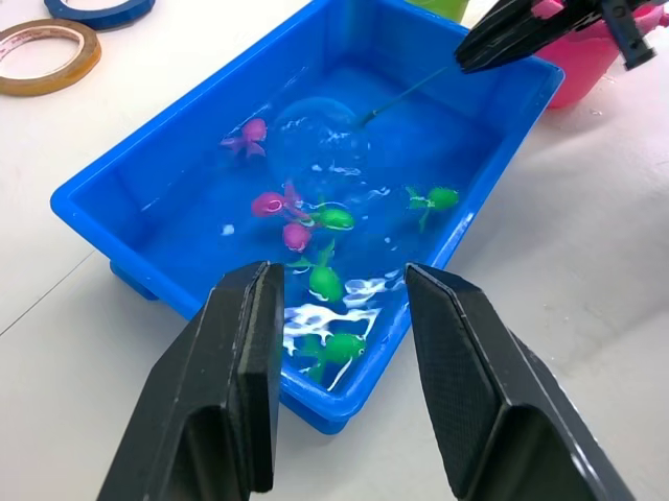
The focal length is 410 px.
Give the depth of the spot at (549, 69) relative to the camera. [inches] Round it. 11 in
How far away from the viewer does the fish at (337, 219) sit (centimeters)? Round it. 29 cm
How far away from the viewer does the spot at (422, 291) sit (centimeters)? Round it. 9 cm
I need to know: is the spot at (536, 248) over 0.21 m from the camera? yes
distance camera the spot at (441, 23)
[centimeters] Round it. 32 cm
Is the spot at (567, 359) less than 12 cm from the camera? no
